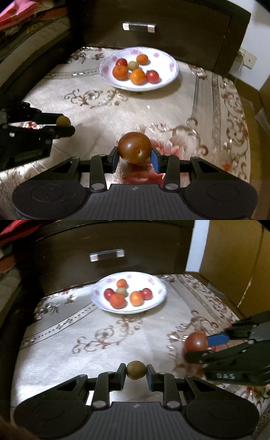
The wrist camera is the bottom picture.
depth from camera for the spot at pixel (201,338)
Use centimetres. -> 16 cm.
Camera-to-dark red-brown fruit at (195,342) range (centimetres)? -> 17 cm.
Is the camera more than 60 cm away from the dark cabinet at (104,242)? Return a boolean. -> False
